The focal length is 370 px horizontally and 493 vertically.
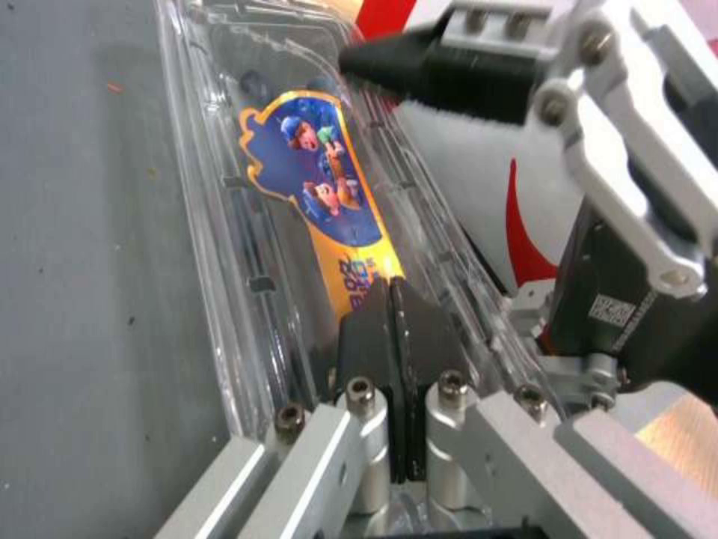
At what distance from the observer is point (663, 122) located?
7.2 cm

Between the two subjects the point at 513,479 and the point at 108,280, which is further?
the point at 108,280

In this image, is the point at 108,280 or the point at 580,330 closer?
the point at 108,280

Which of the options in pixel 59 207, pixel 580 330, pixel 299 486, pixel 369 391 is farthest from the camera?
pixel 580 330

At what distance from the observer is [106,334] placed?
100 mm

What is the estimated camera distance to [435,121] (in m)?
0.257

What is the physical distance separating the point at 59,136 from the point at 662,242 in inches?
6.97

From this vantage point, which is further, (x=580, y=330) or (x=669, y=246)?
(x=580, y=330)

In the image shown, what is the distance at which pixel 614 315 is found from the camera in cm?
13.3

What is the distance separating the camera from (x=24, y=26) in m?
0.138

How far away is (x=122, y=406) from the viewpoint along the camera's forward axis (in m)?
0.093

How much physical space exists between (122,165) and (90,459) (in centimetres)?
7.9

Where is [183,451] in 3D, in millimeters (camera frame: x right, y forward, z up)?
(-46, 96, -35)

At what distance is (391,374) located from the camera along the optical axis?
9.7 cm

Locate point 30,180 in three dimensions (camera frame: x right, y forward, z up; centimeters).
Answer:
(-10.0, 11.0, 2.1)

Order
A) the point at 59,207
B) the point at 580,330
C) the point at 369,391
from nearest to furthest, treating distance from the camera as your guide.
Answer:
the point at 369,391
the point at 59,207
the point at 580,330

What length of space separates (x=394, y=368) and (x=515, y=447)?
37 mm

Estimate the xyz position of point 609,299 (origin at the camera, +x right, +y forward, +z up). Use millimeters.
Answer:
(91, 131, -7)

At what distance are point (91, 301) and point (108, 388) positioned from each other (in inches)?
0.84

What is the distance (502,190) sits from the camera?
22.7 cm

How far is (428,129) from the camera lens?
26.3cm

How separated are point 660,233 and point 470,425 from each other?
0.053 metres
